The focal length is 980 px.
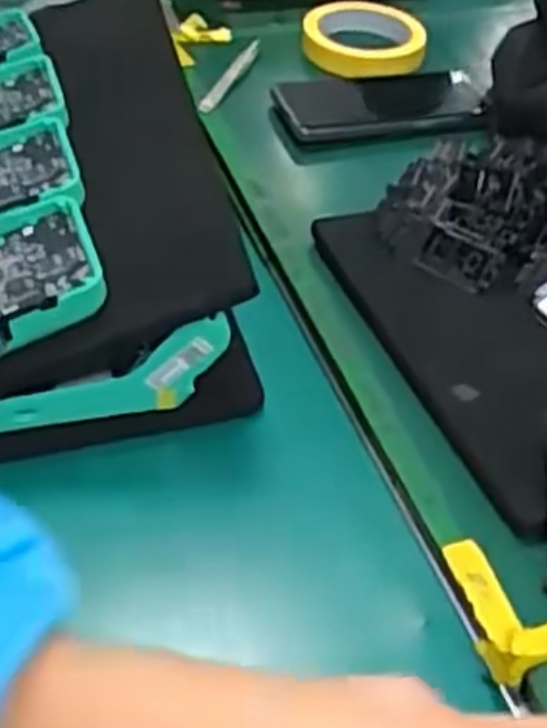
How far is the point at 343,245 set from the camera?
60.5 cm

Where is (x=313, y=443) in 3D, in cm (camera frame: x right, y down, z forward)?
(2.1, 4.2, 52.2)

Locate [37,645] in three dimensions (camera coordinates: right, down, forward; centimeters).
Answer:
(-7.0, 8.3, 29.8)

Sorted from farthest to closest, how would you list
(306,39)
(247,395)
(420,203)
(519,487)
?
(306,39), (420,203), (247,395), (519,487)

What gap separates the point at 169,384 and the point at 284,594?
12.1 cm

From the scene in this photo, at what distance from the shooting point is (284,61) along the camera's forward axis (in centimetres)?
81.6

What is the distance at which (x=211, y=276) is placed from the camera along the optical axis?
0.468 meters

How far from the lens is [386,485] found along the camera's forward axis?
0.502 meters

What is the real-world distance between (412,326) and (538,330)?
0.233 ft

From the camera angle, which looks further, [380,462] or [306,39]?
[306,39]

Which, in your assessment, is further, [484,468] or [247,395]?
[247,395]

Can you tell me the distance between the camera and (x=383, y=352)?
0.548 metres

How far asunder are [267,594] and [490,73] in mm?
512

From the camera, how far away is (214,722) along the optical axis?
28.6 cm

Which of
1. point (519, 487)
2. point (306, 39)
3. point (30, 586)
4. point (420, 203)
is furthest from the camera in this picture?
point (306, 39)

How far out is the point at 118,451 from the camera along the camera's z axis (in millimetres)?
515

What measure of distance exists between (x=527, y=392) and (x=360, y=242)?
0.149m

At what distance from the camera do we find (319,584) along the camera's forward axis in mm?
479

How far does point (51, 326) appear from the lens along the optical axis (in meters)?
0.474

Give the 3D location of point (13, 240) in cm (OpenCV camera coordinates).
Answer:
(-13.3, -6.3, 50.7)

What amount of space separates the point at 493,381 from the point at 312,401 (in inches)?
3.87

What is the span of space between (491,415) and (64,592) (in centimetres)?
26.4

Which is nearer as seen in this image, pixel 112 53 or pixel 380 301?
pixel 380 301
